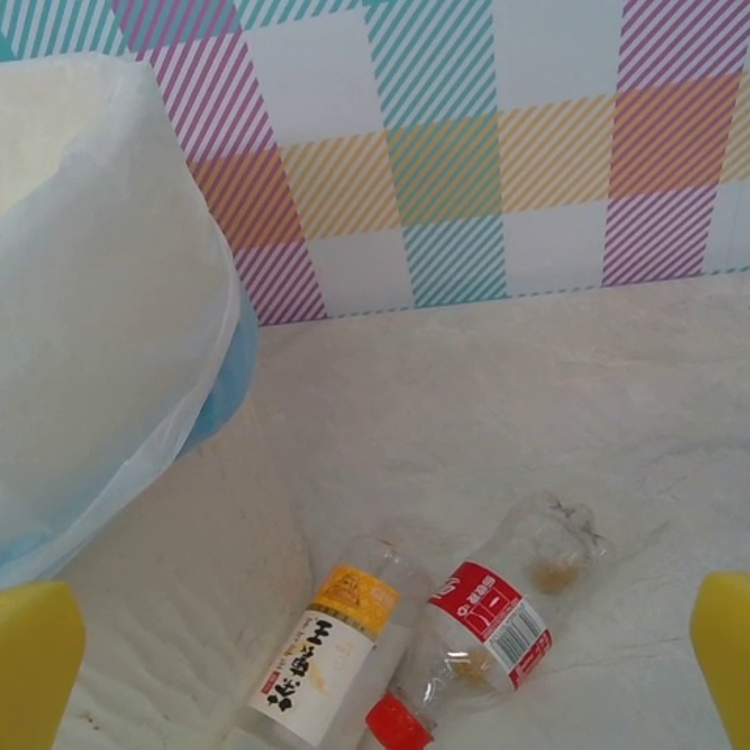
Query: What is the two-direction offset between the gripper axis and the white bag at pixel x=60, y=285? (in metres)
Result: Move 0.080m to the left and 0.026m up.
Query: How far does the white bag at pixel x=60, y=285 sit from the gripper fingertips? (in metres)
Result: Something like 0.114m.
